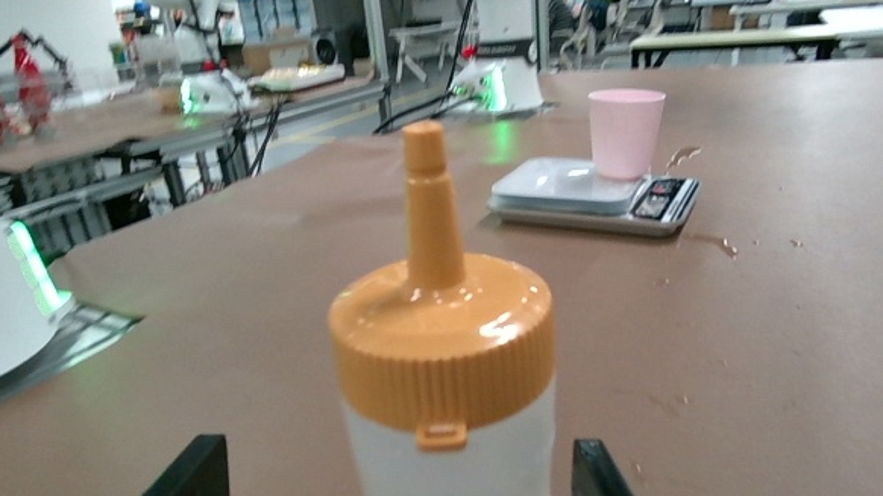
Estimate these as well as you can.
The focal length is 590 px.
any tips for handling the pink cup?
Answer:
Grip it gently by the sides and keep it upright in case there's liquid in it.
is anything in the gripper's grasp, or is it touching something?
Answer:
Nothing that I can see
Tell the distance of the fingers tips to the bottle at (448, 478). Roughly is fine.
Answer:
~32 millimeters
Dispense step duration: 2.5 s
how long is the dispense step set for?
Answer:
2.5 s
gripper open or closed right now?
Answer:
It's open, with the two jaws spread well apart.
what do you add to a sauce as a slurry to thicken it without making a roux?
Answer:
Cornstarch mixed with cold water
